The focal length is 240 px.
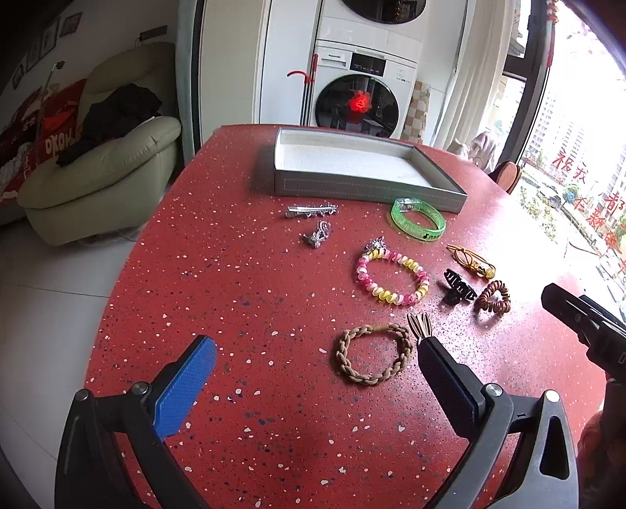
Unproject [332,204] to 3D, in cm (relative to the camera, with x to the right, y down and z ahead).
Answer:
(2.1, -7.9, 29.2)

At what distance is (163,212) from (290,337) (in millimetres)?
223

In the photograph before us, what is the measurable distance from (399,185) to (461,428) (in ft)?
0.95

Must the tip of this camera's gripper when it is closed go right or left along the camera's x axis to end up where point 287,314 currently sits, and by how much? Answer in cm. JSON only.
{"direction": "left", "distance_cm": 2.1}

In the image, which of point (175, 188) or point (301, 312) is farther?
point (175, 188)

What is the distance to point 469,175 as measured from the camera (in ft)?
1.64

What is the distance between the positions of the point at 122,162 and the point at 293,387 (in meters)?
0.97

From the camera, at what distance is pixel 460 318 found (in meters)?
0.20

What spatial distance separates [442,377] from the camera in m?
0.08

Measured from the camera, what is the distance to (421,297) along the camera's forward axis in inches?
8.01

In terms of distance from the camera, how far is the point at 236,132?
0.47 metres

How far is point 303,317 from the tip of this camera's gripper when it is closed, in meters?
0.05

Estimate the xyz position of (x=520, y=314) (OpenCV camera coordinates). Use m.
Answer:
(0.242, 0.056, 0.205)

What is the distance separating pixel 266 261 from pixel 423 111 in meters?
1.57

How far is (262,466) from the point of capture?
0.10 m

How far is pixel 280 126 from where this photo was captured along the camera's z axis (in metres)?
0.53

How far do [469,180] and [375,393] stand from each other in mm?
556

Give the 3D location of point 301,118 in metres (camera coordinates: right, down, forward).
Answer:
(-0.068, -0.728, 1.020)

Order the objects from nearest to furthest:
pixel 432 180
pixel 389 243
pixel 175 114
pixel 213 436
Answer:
pixel 213 436 < pixel 389 243 < pixel 432 180 < pixel 175 114

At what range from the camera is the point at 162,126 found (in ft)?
2.36

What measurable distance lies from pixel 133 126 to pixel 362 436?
1.27 meters

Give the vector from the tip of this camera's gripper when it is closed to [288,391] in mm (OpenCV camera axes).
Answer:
(-17, 45, 10)

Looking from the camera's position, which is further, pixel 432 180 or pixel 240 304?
pixel 432 180

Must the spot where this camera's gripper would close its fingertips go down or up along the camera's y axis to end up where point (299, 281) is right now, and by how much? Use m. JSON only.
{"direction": "up", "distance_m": 0.023}

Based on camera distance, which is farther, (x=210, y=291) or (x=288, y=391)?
(x=210, y=291)

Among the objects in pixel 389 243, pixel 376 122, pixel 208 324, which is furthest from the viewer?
pixel 376 122

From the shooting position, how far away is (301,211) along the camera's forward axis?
10.19 inches
